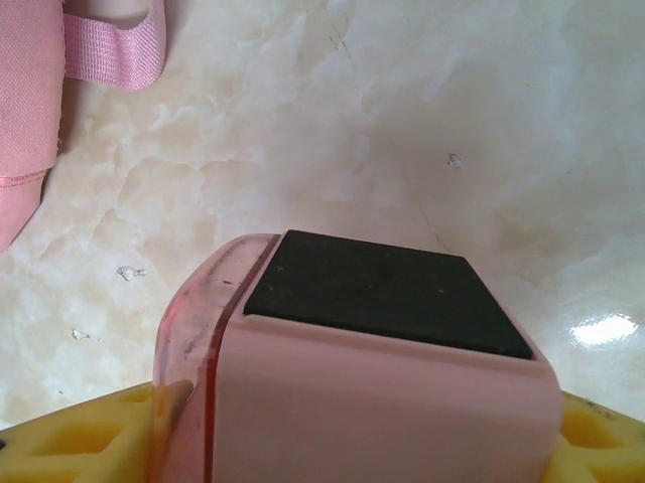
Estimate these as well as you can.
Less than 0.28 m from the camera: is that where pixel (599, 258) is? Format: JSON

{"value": true}

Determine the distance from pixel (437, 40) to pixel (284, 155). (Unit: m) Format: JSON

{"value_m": 0.067}

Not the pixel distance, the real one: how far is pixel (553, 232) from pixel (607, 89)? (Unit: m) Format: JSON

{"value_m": 0.046}

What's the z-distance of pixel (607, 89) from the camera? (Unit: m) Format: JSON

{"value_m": 0.119}

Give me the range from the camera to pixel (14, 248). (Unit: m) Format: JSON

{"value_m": 0.209}

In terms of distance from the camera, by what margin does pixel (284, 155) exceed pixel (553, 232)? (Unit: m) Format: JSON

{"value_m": 0.024}

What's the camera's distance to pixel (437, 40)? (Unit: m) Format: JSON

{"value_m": 0.130}

